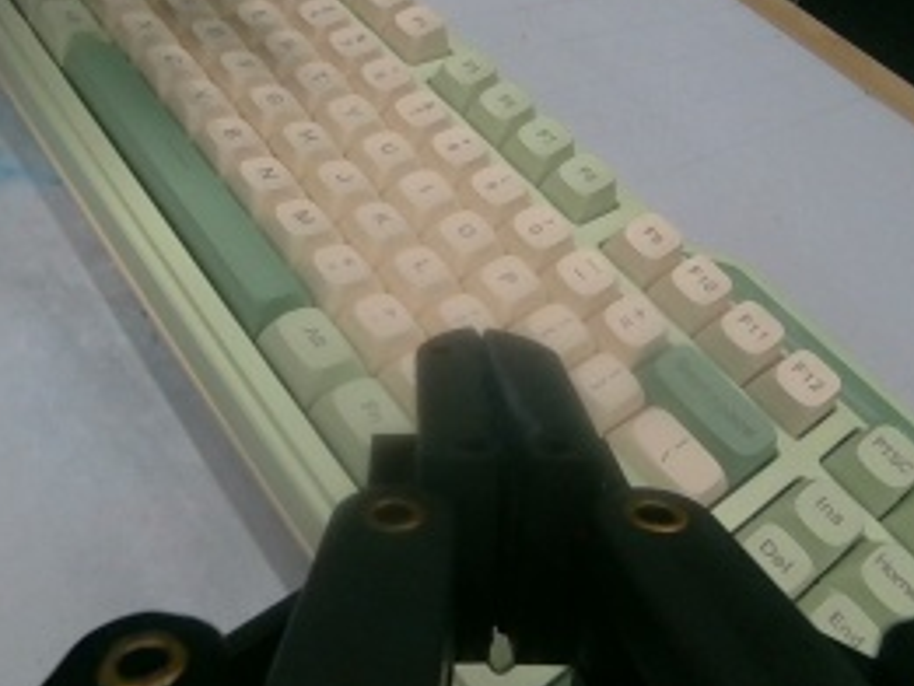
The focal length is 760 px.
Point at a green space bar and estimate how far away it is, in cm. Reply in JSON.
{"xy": [243, 264], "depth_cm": 18.9}
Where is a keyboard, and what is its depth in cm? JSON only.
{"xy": [344, 201], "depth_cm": 21.0}
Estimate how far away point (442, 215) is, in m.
0.215
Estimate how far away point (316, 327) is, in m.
0.181
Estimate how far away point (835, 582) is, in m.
0.168
